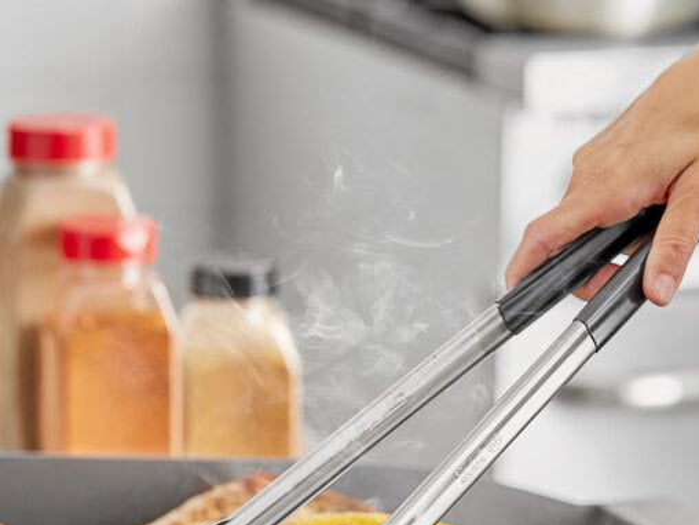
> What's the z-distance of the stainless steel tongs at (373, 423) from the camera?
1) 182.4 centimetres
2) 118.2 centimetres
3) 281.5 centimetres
2
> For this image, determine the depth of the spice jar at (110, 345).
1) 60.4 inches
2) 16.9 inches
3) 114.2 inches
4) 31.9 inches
1
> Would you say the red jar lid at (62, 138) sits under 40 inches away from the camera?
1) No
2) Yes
1
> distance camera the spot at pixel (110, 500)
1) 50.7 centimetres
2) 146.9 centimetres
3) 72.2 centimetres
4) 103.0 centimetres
2
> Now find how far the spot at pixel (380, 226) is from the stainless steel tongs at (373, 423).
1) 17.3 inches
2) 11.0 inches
2
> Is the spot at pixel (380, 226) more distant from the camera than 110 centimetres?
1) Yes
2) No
1
